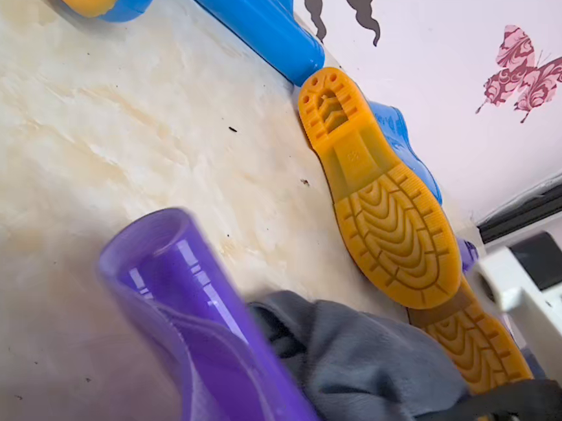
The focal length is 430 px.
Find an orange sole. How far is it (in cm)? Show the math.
Position in the image: (399, 240)
Endpoints: (300, 93), (445, 302)
Apparent span = √((445 - 300)² + (302 - 93)²) = 254 px
True span ≈ 23.4 cm
Distance from the camera = focal length × true span / apparent span = 430 × 23.4 / 254 = 39.6 cm
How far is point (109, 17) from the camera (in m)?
0.241
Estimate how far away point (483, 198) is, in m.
0.910
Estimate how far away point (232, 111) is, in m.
0.359
